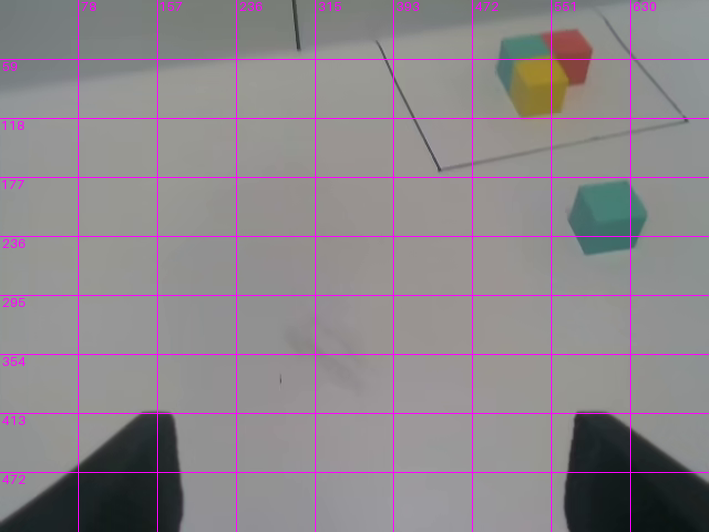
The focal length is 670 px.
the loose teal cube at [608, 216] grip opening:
2 inches
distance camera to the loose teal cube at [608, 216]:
20 inches
